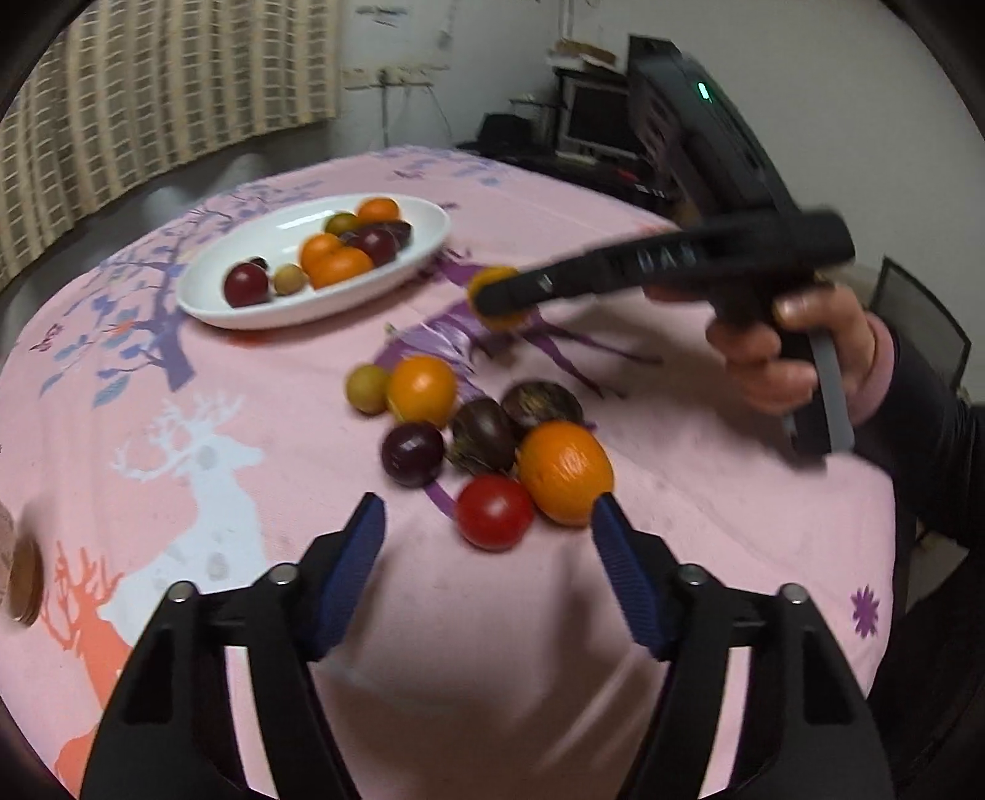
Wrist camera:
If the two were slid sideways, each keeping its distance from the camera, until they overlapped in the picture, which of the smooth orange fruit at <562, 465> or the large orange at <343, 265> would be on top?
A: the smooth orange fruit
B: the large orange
A
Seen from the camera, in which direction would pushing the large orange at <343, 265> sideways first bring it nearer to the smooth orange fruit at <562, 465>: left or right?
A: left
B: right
B
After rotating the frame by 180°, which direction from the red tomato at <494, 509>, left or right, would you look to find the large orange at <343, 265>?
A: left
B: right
B
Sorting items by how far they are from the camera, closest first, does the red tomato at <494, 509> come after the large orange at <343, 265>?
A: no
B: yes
A
